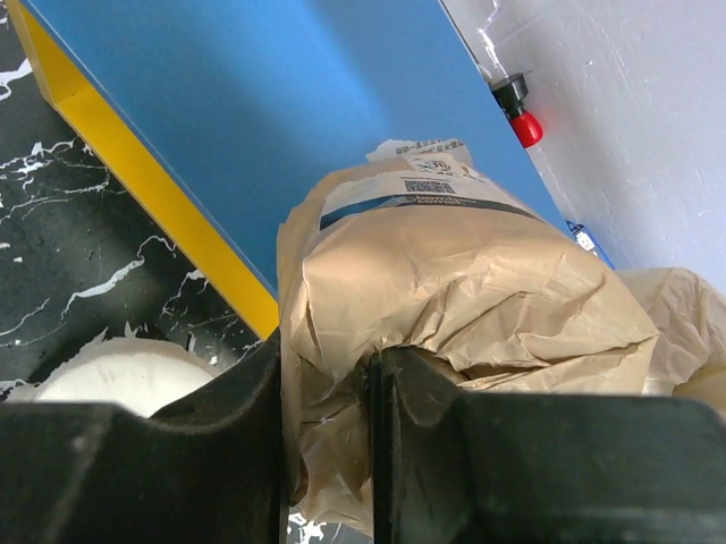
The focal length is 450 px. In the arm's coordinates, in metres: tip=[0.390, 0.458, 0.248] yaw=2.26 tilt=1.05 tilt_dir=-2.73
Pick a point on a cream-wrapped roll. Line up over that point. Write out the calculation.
Cream-wrapped roll: at (404, 252)
Spot straight below the gripper: (339, 326)
Offset right in the image ≈ -0.001 m
Offset up in the image ≈ 0.019 m
Image right, in the arm's axes = (cos(yaw), sin(yaw)) = (cos(2.26), sin(2.26)) = (-0.636, 0.772)
Image up, in the arm's axes = (-sin(yaw), cos(yaw)) = (-0.772, -0.636)
Move = offset right · image right + offset up · image up = -0.001 · (-0.636, 0.772) + 0.019 · (-0.772, -0.636) = (-0.014, -0.013) m
New position = tip + move = (0.390, 0.458) + (-0.014, -0.013) = (0.376, 0.445) m
Distance to move = √((-0.014)² + (-0.013)²) = 0.019 m
Lined up to begin with (within 0.02 m)? 0.019 < 0.02, so yes
